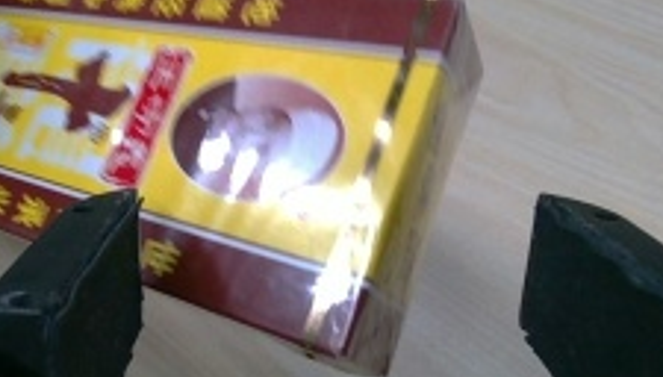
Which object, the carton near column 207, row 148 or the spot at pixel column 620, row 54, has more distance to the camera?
Between the carton near column 207, row 148 and the spot at pixel column 620, row 54, the greater distance from the camera belongs to the spot at pixel column 620, row 54.
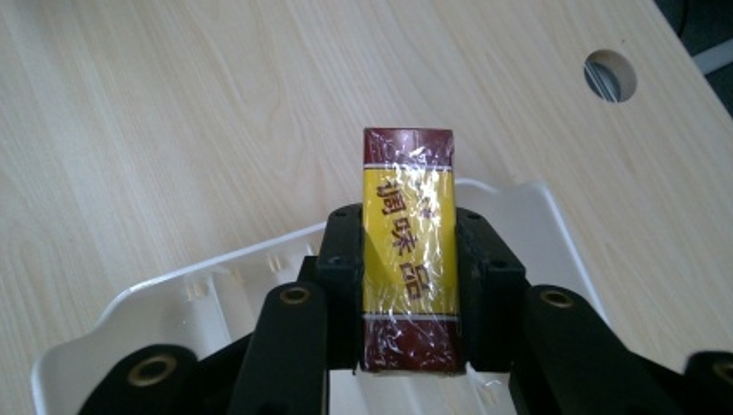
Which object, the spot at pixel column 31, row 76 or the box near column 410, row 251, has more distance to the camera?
Between the spot at pixel column 31, row 76 and the box near column 410, row 251, the greater distance from the camera belongs to the spot at pixel column 31, row 76.
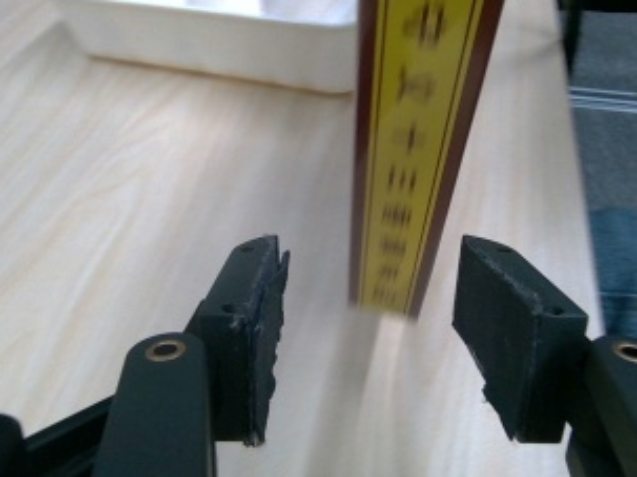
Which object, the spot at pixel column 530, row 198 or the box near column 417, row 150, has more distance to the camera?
Between the spot at pixel column 530, row 198 and the box near column 417, row 150, the greater distance from the camera belongs to the spot at pixel column 530, row 198.
